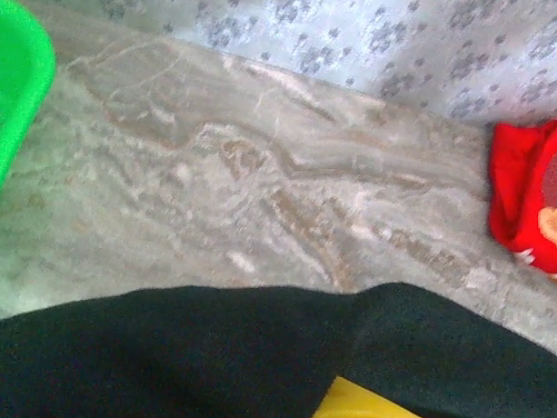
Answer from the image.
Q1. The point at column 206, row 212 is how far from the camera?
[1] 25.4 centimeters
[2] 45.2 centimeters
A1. [2] 45.2 centimeters

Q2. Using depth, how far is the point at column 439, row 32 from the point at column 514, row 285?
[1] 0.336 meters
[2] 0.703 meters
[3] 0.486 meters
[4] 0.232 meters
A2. [1] 0.336 meters

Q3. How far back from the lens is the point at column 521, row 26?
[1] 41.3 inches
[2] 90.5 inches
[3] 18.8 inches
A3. [3] 18.8 inches

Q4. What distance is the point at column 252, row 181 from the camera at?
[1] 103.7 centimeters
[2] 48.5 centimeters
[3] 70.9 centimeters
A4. [2] 48.5 centimeters

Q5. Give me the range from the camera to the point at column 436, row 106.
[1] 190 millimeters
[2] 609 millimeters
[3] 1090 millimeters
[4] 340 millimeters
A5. [2] 609 millimeters

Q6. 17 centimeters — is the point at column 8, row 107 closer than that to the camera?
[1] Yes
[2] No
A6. [2] No

